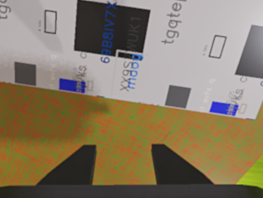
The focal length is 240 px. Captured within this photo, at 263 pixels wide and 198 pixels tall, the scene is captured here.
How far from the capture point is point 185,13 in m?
0.131

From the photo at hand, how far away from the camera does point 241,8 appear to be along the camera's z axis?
0.130 m

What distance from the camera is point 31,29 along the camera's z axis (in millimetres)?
134

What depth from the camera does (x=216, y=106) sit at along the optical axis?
15.4 centimetres

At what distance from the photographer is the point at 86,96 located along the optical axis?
16.2 cm

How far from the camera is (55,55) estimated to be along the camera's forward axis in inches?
5.53

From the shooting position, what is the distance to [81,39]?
0.449 ft
